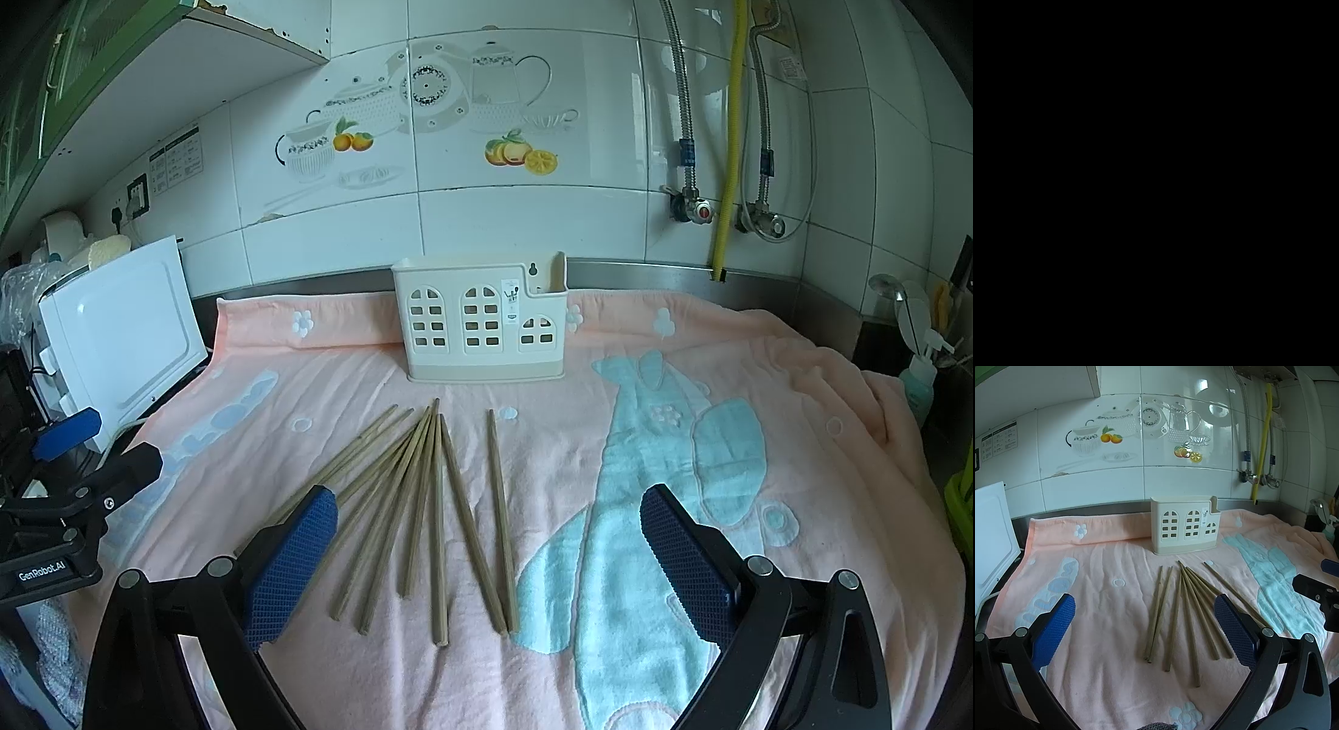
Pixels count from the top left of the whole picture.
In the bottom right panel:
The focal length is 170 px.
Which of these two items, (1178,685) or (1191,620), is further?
(1191,620)

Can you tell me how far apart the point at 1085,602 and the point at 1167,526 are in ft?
0.853

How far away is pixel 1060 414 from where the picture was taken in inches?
13.30

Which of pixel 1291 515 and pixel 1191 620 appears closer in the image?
pixel 1191 620

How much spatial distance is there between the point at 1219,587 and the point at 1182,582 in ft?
0.258

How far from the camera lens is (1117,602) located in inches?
11.79

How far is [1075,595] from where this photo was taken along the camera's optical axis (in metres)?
0.308

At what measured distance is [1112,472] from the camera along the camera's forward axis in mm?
473

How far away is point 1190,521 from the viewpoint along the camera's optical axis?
16.93 inches

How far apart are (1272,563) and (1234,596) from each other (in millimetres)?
208

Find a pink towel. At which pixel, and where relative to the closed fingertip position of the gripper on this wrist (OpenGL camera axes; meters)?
(1101, 590), offset (-0.101, -0.051, -0.196)

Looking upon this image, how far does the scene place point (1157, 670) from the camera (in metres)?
0.187

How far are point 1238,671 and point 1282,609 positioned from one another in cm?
17.2

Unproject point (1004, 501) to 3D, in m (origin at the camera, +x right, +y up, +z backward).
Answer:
(-0.431, 0.134, -0.335)

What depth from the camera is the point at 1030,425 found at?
1.053ft

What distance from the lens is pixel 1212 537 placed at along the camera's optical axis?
480 millimetres

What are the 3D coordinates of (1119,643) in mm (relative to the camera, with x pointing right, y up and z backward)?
(-53, -142, -223)

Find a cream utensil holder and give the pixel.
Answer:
[1185,528]

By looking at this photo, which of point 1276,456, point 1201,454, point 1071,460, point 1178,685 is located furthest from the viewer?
point 1276,456
